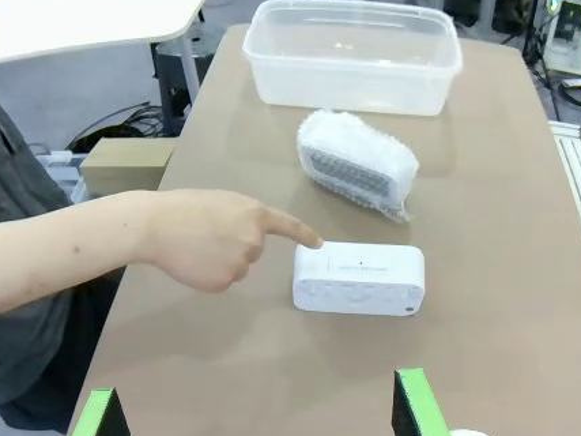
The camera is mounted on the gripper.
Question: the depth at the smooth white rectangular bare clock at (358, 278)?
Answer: That's 479 millimetres.

